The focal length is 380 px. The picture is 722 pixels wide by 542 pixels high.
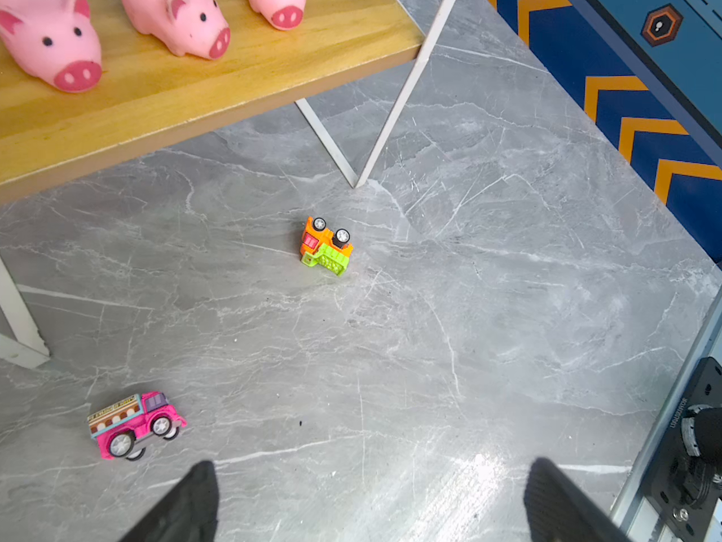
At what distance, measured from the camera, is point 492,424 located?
344 millimetres

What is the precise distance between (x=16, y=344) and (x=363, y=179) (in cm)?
27.7

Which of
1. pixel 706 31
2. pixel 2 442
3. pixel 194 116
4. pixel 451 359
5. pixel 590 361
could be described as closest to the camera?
pixel 194 116

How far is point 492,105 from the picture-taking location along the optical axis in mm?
496

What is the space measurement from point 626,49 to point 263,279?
59.7cm

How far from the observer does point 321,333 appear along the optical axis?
12.90 inches

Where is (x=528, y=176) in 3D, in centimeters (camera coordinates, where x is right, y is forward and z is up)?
(21.2, 46.9, 11.2)

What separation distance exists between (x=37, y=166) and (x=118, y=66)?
0.06 metres

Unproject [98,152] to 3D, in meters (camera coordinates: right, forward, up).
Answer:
(-0.108, 0.161, 0.046)

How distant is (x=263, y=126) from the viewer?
1.254 ft

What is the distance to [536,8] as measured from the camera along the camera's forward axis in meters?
0.60

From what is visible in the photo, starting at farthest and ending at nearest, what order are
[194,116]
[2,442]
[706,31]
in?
[706,31] > [2,442] > [194,116]

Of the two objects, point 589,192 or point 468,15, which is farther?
point 468,15

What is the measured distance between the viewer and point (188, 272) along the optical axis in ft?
1.03

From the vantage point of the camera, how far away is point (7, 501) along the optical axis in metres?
0.24

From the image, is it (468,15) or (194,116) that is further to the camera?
(468,15)

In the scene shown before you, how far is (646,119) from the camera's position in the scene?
1.824 ft

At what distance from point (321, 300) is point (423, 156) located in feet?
0.67

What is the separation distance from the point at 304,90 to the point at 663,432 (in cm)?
47.3

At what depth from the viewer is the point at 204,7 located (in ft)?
0.57

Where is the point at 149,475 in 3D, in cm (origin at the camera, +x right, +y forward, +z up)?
(-14.1, 26.3, -12.8)

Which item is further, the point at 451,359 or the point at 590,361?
the point at 590,361

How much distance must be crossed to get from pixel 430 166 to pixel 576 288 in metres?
0.21
